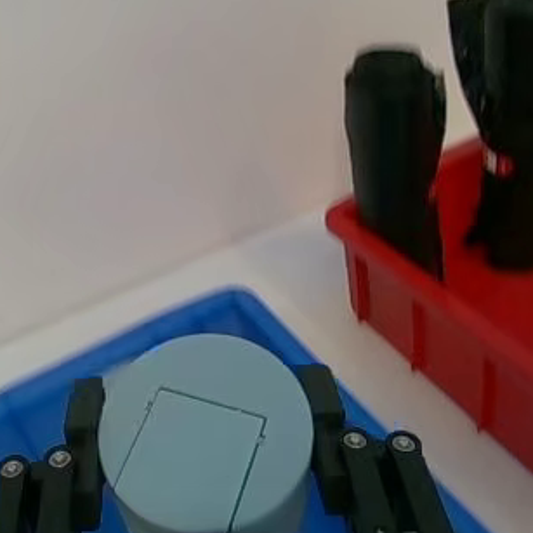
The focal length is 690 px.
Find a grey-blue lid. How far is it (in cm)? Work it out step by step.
Pixel: (203, 427)
Edge pixels: (99, 437), (311, 437)
Span in the image = 311 - 99 = 212 px
Real span ≈ 5.3 cm
Distance = focal length * real span / span in the image = 690 * 5.3 / 212 = 17.2 cm
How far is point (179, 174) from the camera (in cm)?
45.0
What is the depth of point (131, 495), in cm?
16.3
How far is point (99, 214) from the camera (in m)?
0.437
